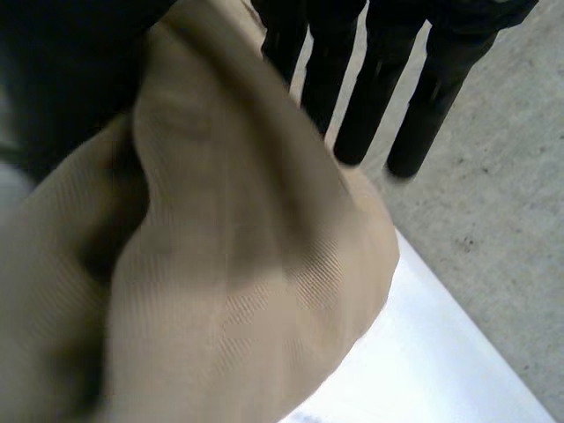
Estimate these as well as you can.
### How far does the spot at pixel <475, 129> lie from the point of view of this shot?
Depth: 56.2 centimetres.

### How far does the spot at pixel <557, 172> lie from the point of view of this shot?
Depth: 50.6 centimetres.

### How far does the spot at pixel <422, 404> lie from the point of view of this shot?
Depth: 20.1 centimetres.

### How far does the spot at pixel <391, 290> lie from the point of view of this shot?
Depth: 31.2 centimetres.

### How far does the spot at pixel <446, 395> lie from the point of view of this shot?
Depth: 23.7 centimetres.

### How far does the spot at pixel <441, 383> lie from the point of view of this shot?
Depth: 24.6 centimetres.

